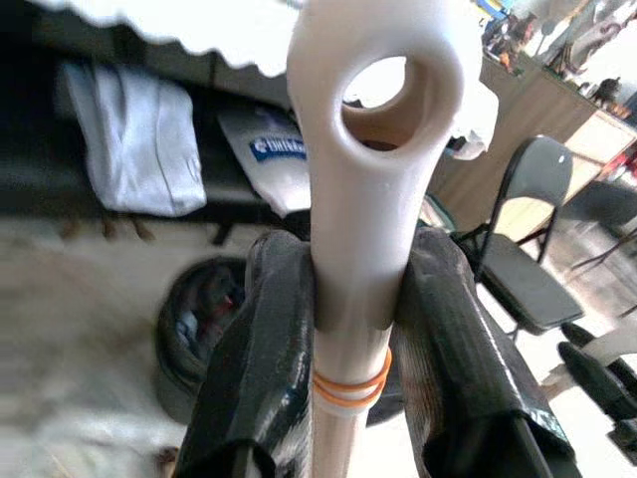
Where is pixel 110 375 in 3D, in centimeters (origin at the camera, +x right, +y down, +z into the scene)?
(-43.9, 29.6, 84.0)

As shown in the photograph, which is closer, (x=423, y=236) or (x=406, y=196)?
(x=406, y=196)

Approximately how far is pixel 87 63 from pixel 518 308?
106.2 centimetres

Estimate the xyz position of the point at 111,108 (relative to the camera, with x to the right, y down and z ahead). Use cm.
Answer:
(-28.7, -17.3, 55.3)

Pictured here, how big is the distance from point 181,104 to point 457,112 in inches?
26.01

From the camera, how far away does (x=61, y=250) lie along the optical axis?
0.961 m

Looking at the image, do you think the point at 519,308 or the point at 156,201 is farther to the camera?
the point at 519,308

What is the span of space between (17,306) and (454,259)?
1019mm

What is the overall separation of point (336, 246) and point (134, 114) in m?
0.588

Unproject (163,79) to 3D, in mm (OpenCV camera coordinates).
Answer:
(-245, -242, 629)

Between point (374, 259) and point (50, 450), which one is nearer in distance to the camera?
point (374, 259)

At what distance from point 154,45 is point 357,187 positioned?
1.769 ft

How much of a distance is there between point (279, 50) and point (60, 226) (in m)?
0.767

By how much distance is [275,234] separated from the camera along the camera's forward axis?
97 mm

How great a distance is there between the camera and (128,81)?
0.574 meters

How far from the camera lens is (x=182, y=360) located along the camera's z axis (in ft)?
2.218

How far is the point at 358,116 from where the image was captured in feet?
0.232

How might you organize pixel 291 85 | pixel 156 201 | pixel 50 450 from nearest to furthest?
pixel 291 85 → pixel 156 201 → pixel 50 450

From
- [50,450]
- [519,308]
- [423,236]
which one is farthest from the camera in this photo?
[519,308]

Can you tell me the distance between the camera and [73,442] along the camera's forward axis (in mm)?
747

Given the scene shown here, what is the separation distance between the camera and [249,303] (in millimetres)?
74

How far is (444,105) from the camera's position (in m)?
0.061

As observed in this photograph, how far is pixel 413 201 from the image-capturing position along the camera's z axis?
71 millimetres
